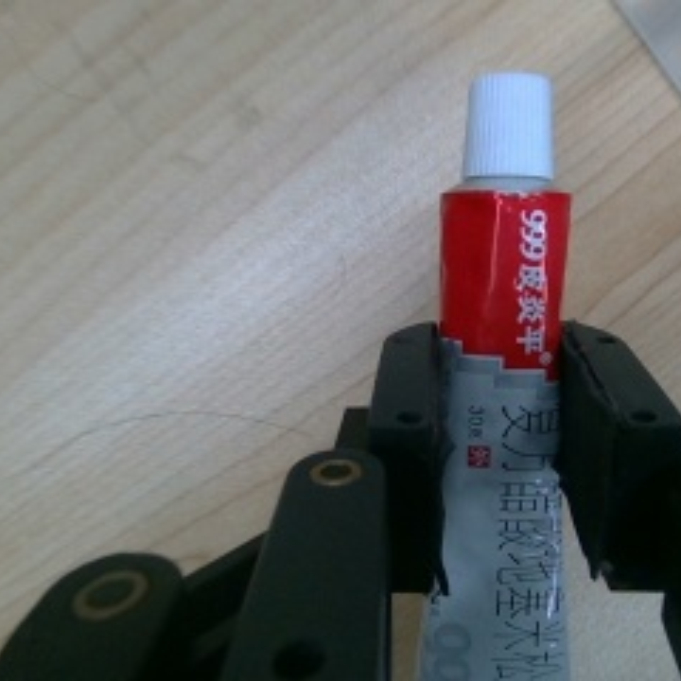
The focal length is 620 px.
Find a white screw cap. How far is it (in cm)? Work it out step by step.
Location: (512, 137)
Endpoints: (507, 75), (507, 174)
Span in the image = 174 − 75 = 99 px
Real span ≈ 1.5 cm
Depth = focal length × real span / span in the image = 620 × 1.5 / 99 = 9.4 cm
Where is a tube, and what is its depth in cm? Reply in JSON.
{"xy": [495, 631], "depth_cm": 9.4}
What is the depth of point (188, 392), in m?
0.135
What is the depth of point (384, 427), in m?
0.077
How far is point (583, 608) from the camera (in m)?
0.142
